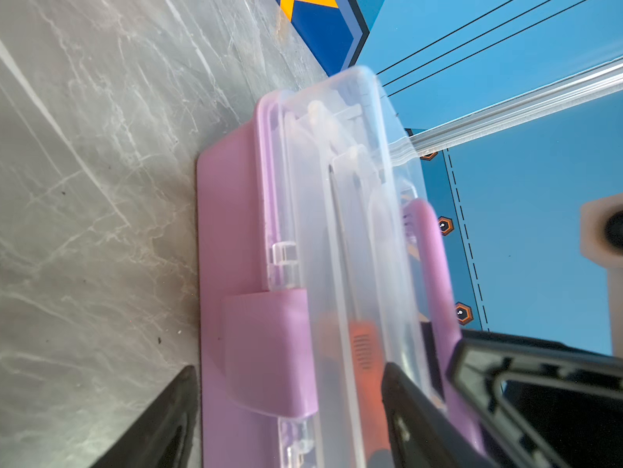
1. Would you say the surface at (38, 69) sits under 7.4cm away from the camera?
no
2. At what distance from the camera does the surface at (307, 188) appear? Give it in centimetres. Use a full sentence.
The distance between the lens and the surface at (307, 188) is 12.4cm.
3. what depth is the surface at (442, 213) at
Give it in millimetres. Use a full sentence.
The surface at (442, 213) is at a depth of 694mm.
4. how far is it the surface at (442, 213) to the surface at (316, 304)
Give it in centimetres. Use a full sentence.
The straight-line distance between the surface at (442, 213) and the surface at (316, 304) is 66.7cm.
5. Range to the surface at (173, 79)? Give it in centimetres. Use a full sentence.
From where the picture was taken, the surface at (173, 79) is about 17.8cm away.
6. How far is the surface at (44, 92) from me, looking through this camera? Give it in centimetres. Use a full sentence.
Looking through the camera, the surface at (44, 92) is about 11.4cm away.
